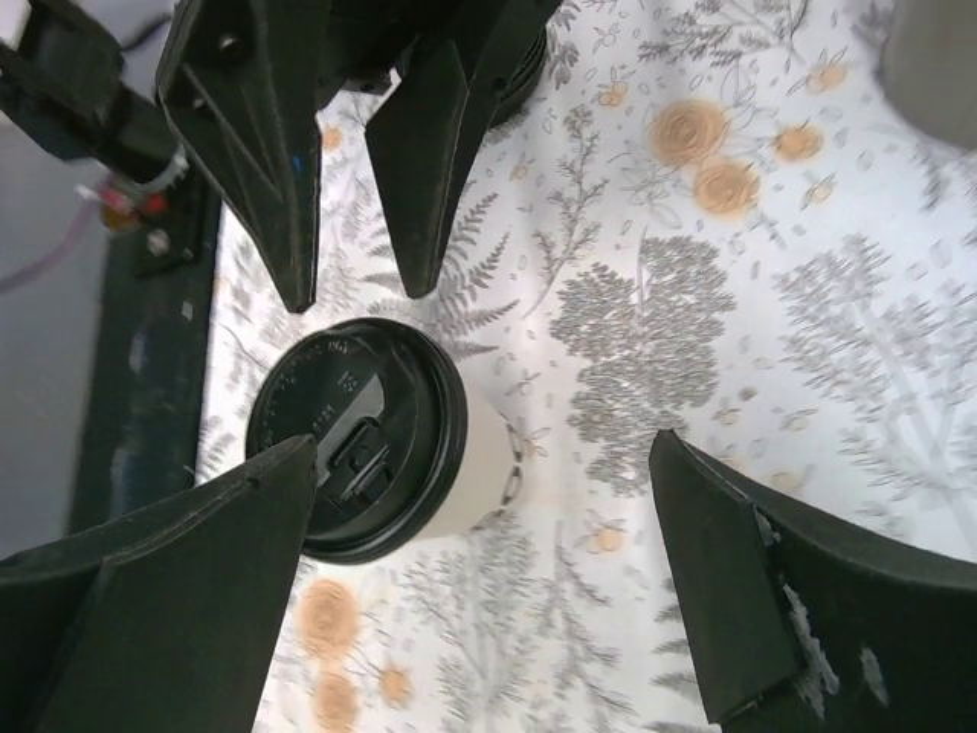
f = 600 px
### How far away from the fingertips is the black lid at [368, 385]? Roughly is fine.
8 centimetres

